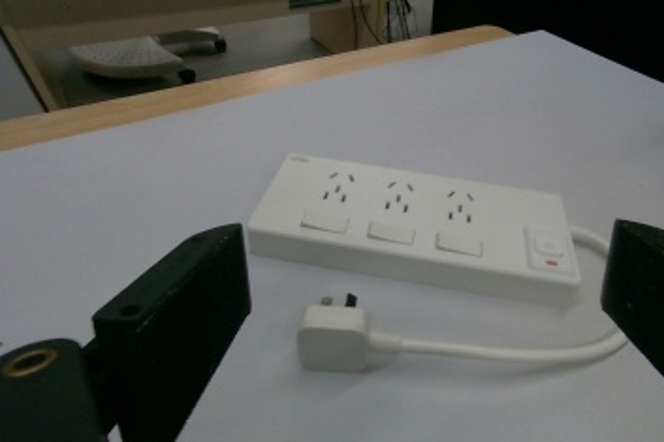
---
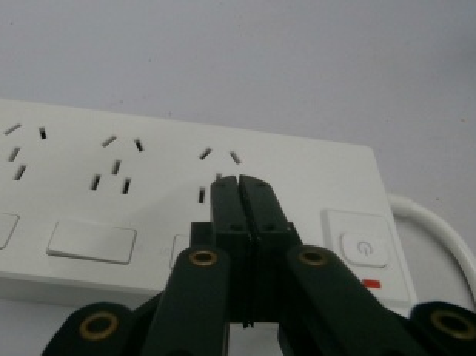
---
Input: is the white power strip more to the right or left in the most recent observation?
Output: left
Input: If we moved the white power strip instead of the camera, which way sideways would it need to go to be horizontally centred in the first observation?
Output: left
